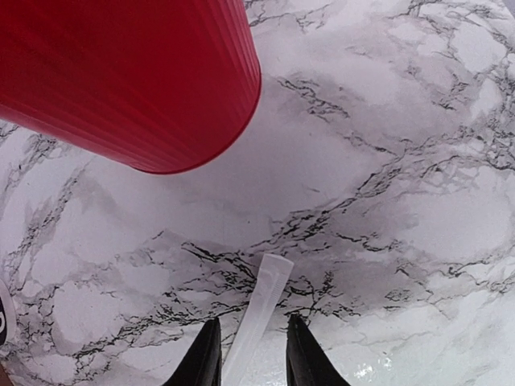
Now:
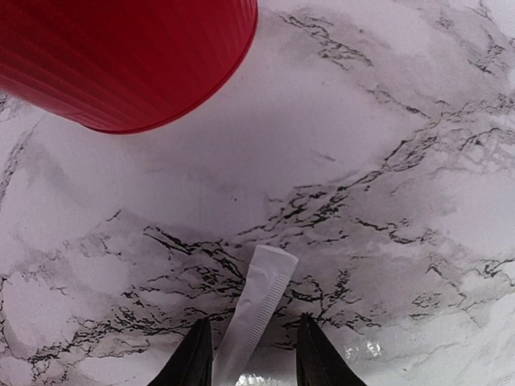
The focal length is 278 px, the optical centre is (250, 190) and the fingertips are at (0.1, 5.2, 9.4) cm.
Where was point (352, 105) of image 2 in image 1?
[333, 150]
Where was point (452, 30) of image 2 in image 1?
[419, 76]
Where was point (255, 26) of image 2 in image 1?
[259, 92]
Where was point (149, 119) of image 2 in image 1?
[184, 165]
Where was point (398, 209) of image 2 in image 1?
[369, 225]
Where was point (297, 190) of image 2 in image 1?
[292, 214]
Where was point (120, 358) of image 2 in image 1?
[158, 346]
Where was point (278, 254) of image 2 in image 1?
[280, 260]
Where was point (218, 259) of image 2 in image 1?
[237, 265]
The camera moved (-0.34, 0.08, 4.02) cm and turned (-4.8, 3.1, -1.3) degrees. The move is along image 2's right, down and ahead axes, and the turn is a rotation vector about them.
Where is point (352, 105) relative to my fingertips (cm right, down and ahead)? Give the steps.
Match in image 1: (333, 150)
Lens distortion: too large to triangulate
Estimated depth ≈ 9.7 cm
Right of the camera ≈ 3.9 cm
Down from the camera ≈ -3.2 cm
From the fingertips = (right, down, depth) − fingertips = (3.9, -3.2, 9.7) − (0.1, 5.2, 9.4) = (3.8, -8.4, 0.3) cm
If I closed now, would that point be between the fingertips? no
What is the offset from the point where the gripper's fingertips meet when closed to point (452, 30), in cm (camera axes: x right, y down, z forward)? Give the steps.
Match in image 1: (419, 76)
Lens distortion: too large to triangulate
Estimated depth ≈ 9.4 cm
Right of the camera ≈ 9.8 cm
Down from the camera ≈ -7.8 cm
From the fingertips = (right, down, depth) − fingertips = (9.8, -7.8, 9.4) − (0.1, 5.2, 9.4) = (9.7, -13.0, 0.0) cm
If I closed now, would that point be between the fingertips? no
